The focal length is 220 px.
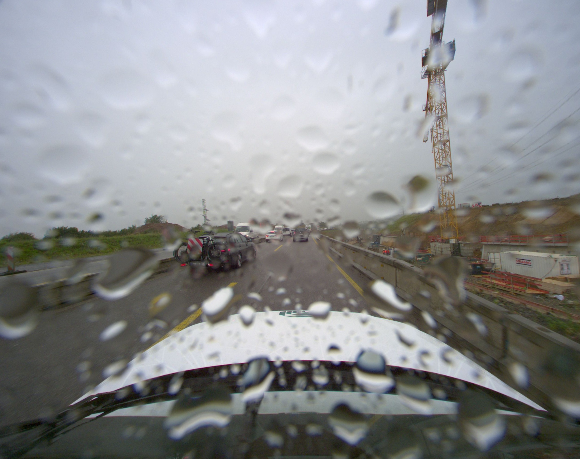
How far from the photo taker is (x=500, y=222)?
220 feet

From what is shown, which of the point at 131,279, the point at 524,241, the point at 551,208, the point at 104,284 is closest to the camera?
the point at 104,284

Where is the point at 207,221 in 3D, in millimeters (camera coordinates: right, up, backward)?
(-2777, 199, -7010)

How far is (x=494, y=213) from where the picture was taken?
235 feet

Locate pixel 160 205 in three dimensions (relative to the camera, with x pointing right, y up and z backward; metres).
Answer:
(-3.98, 0.66, -6.46)

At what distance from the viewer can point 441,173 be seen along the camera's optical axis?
34871 mm

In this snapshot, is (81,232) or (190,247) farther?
(81,232)

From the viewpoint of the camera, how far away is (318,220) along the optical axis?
31051 millimetres

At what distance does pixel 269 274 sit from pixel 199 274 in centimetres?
221

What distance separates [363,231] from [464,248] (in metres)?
34.3

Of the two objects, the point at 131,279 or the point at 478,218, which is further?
the point at 478,218

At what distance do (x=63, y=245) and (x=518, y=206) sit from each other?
103 meters

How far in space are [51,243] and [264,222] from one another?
1912 cm

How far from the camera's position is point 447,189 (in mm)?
33386

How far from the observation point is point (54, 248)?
61.3ft

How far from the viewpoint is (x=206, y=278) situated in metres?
6.78

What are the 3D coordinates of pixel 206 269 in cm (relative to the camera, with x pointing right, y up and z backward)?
(-272, -126, -677)

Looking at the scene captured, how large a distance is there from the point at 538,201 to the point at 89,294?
95410mm

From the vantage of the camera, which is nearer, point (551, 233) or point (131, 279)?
point (131, 279)

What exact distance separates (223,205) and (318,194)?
24.6 meters

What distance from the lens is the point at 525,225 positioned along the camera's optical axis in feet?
188

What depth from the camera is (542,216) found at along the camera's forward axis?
54983 mm

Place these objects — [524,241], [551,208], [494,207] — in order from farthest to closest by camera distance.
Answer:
1. [494,207]
2. [551,208]
3. [524,241]
